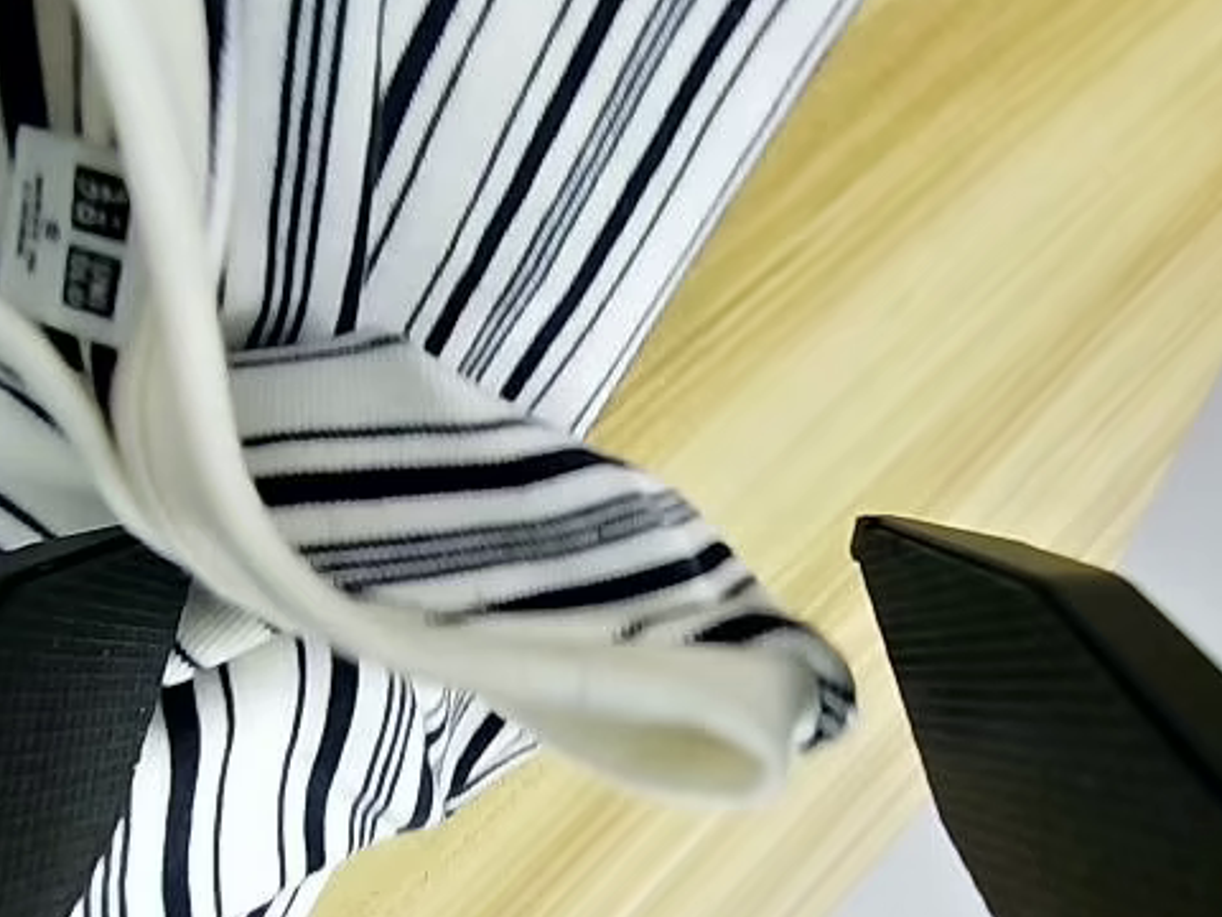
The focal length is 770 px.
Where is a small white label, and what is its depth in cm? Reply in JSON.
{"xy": [70, 276], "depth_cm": 7.9}
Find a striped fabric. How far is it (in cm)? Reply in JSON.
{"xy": [500, 59], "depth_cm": 9.4}
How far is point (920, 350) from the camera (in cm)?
22.3
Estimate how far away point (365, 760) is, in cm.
14.5
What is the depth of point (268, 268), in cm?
9.0
